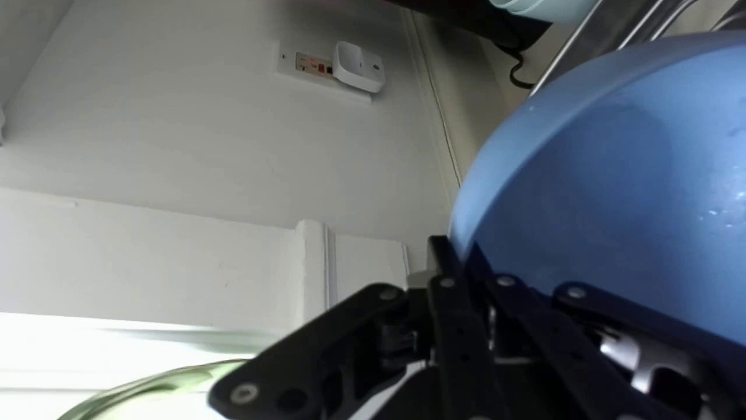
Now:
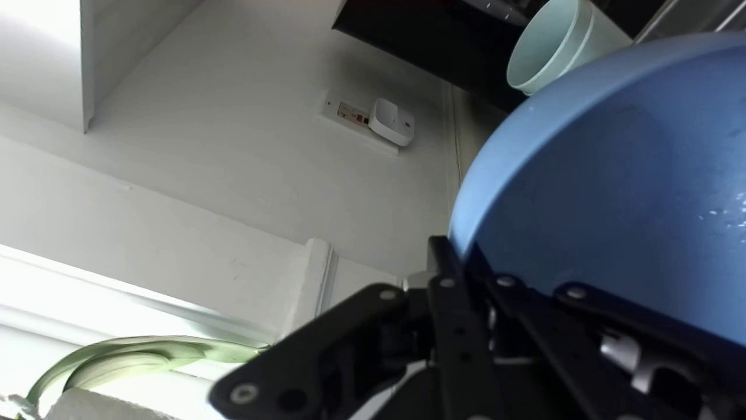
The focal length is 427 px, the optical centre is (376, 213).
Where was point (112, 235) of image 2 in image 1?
[68, 267]
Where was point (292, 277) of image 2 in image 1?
[289, 269]
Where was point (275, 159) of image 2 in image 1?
[238, 134]
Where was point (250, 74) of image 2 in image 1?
[186, 37]
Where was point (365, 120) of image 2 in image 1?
[328, 69]
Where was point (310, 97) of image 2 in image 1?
[262, 53]
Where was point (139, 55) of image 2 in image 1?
[44, 36]
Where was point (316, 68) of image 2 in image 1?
[260, 17]
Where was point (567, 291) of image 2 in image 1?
on the gripper
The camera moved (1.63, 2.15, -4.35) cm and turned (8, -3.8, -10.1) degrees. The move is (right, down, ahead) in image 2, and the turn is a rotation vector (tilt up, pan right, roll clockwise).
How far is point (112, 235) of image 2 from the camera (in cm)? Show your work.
Match in image 1: (68, 267)
Lens distortion: small
Corrected for the turn = (68, 267) rotated by (-8, 3.8, 10.1) degrees = (94, 273)
Disparity in y = 273 - 235 = 38 px
Pixels from centre = 273 - 213 = 60 px
Depth = (focal length * move down - pixels from centre * move ahead) / disparity = (427 * 2.15 - 60 * (-4.35)) / 38 = (918.05 - (-261)) / 38 = 1179.05 / 38 = 31.0 cm
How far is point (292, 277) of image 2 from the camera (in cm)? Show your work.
Match in image 1: (289, 269)
Lens distortion: small
Corrected for the turn = (289, 269) rotated by (-8, 3.8, 10.1) degrees = (302, 316)
Disparity in y = 316 - 277 = 39 px
Pixels from centre = 316 - 213 = 103 px
Depth = (focal length * move down - pixels from centre * move ahead) / disparity = (427 * 2.15 - 103 * (-4.35)) / 39 = (918.05 - (-448.05)) / 39 = 1366.1 / 39 = 35.0 cm
